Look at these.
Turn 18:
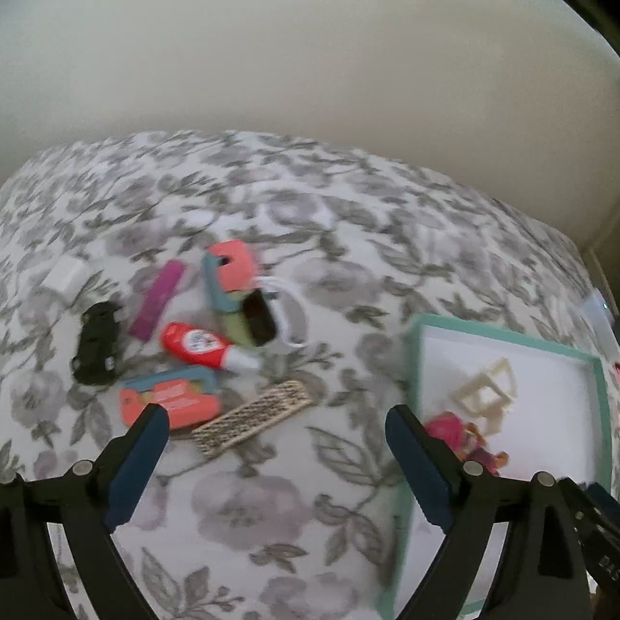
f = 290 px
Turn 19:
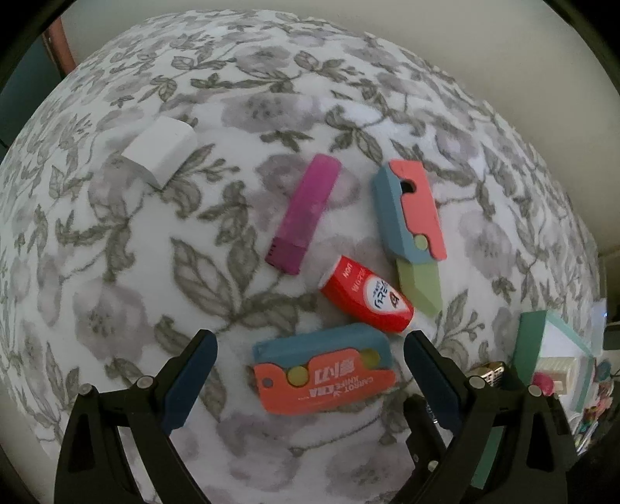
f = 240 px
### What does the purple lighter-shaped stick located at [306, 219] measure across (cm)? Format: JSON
{"estimate_cm": 2.0}

